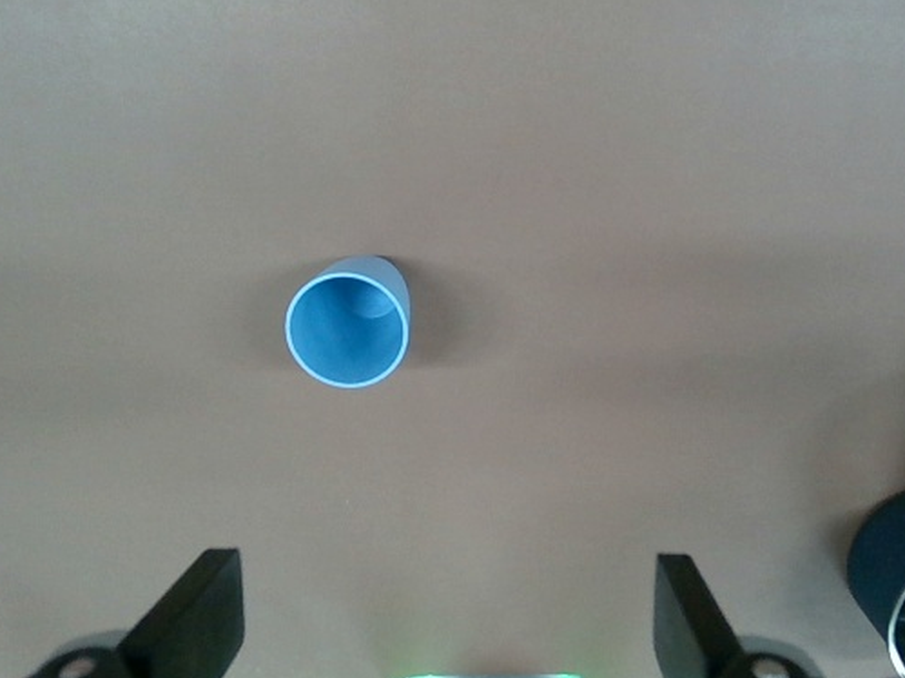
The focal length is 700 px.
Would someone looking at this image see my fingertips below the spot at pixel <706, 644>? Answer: No.
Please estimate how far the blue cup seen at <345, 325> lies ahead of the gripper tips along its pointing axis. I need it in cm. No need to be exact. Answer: That'd be 37 centimeters.
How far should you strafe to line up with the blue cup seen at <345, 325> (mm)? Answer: Something like 104 millimeters to the left.
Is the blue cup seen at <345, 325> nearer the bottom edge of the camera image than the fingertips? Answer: No.
